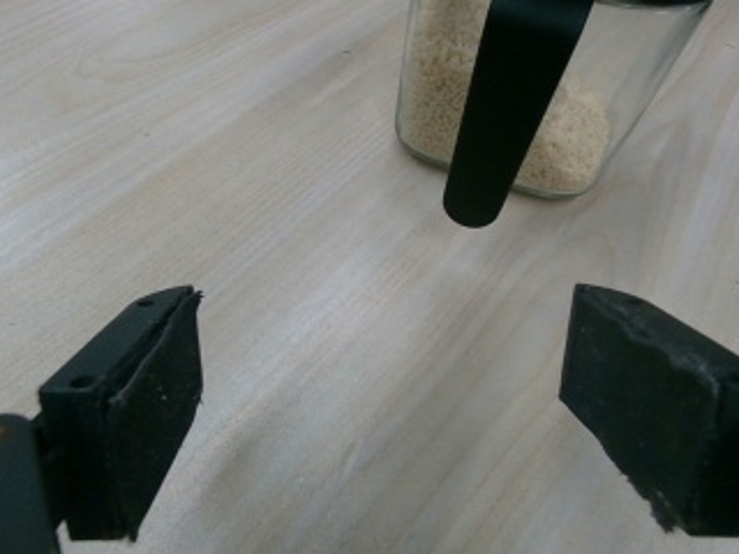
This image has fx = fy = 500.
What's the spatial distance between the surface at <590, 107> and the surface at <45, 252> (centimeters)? ~16.4cm
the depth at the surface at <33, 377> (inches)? I'd say 4.9in.
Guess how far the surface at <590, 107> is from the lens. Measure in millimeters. Estimated at 141mm.
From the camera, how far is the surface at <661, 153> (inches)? 7.4in, roughly.
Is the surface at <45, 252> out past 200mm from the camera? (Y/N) N
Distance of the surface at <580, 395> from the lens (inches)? Somewhere near 3.7in.
